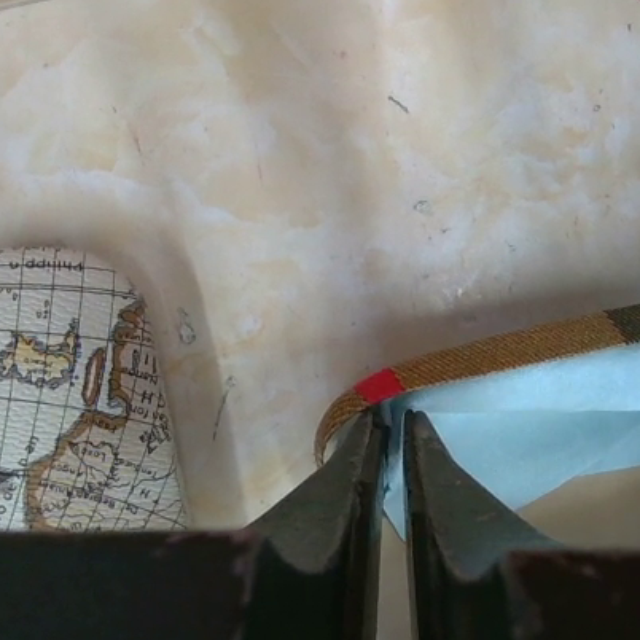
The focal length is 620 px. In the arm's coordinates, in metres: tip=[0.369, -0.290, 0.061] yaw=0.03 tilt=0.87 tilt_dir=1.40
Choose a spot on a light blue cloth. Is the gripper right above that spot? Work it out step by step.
Light blue cloth: at (589, 405)
Going straight down, the gripper lands at: (394, 428)
Gap right in the picture ~ 0.054 m
Gap up in the picture ~ 0.002 m
Picture right, in the arm's axes = (cos(yaw), sin(yaw)) = (cos(0.03), sin(0.03)) = (1.000, 0.030)
Picture up, in the arm's axes = (-sin(yaw), cos(yaw)) = (-0.030, 1.000)
Move = gap right * picture right + gap up * picture up = 0.054 * (1.000, 0.030) + 0.002 * (-0.030, 1.000) = (0.054, 0.004) m
Target = tip + move = (0.369, -0.290) + (0.054, 0.004) = (0.423, -0.286) m
Distance to move = sqrt(0.054**2 + 0.004**2) = 0.054 m
Lined up (within 0.02 m)? 0.054 >= 0.02, so no
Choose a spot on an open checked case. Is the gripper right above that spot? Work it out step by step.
Open checked case: at (510, 347)
Going straight down, the gripper lands at: (394, 428)
Gap right in the picture ~ 0.030 m
Gap up in the picture ~ 0.018 m
Picture right, in the arm's axes = (cos(yaw), sin(yaw)) = (cos(0.03), sin(0.03)) = (1.000, 0.030)
Picture up, in the arm's axes = (-sin(yaw), cos(yaw)) = (-0.030, 1.000)
Move = gap right * picture right + gap up * picture up = 0.030 * (1.000, 0.030) + 0.018 * (-0.030, 1.000) = (0.029, 0.019) m
Target = tip + move = (0.369, -0.290) + (0.029, 0.019) = (0.398, -0.271) m
Distance to move = sqrt(0.029**2 + 0.019**2) = 0.035 m
Lined up (within 0.02 m)? 0.035 >= 0.02, so no
